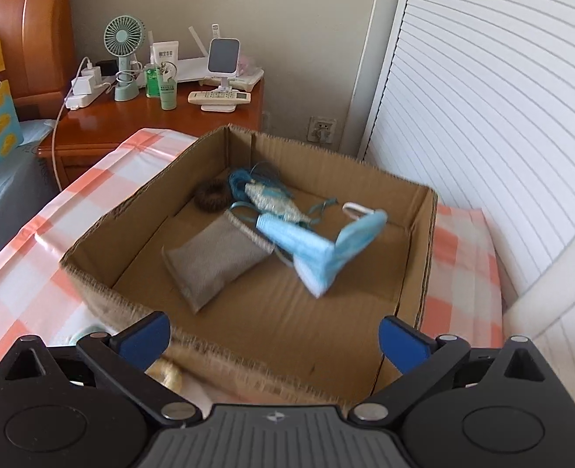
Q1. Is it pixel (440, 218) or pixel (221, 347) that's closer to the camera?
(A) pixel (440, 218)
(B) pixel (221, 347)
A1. (B) pixel (221, 347)

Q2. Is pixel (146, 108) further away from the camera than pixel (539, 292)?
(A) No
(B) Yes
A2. (B) Yes

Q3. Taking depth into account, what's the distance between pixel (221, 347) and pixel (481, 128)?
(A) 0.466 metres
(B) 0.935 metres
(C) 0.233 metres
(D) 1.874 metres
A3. (A) 0.466 metres

